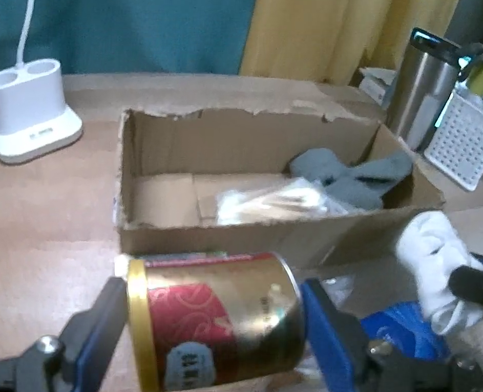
[INFO] the spot at pixel (376, 277) camera range (cm): 24
[INFO] the gold can @ (216, 325) camera range (cm): 10
[INFO] the spot at pixel (246, 3) camera range (cm): 43
[INFO] the spot at pixel (330, 24) camera range (cm): 47
[INFO] the spot at pixel (256, 193) camera range (cm): 21
